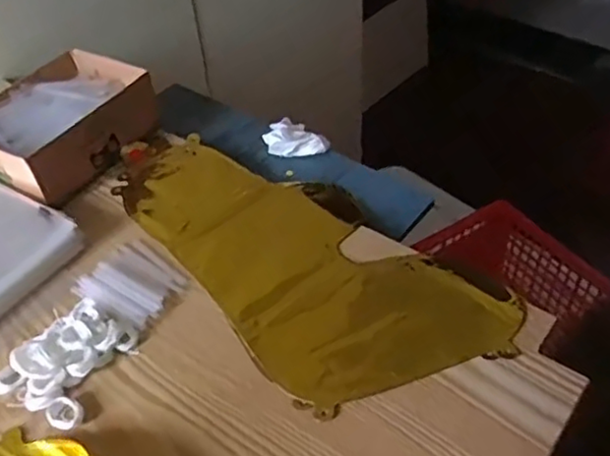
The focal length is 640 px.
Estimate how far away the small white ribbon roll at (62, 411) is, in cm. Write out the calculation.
Edges: (44, 413), (84, 413)
Real size ≈ 3.0 cm
Size in the image = 84 − 44 = 40 px
Distance from the camera = focal length × real size / size in the image = 640 × 3.0 / 40 = 48.0 cm
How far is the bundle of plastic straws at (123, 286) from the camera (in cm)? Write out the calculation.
Edges: (98, 263), (159, 316)
Real size ≈ 7.3 cm
Size in the image = √((159 − 98)² + (316 − 263)²) = 81 px
Distance from the camera = focal length × real size / size in the image = 640 × 7.3 / 81 = 57.7 cm
